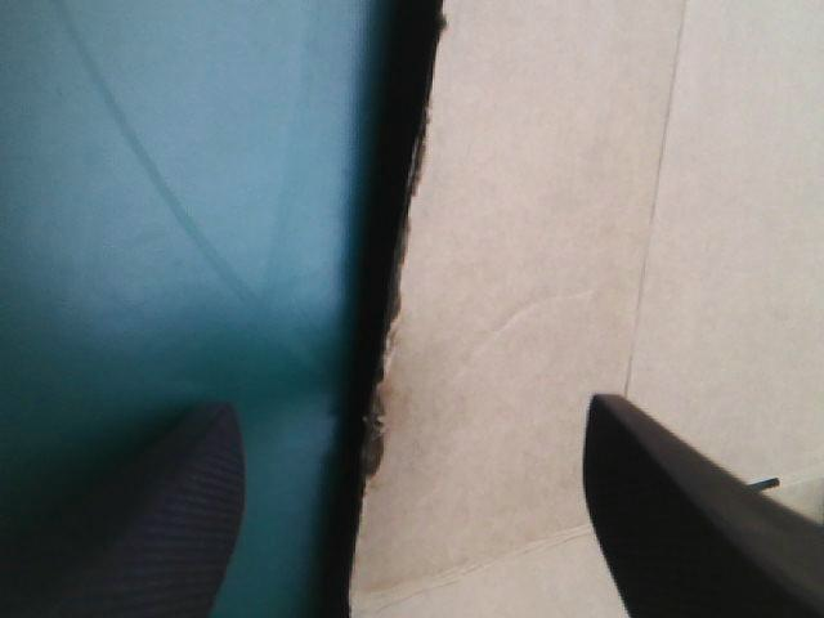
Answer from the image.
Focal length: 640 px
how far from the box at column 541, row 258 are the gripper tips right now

0.082 metres.

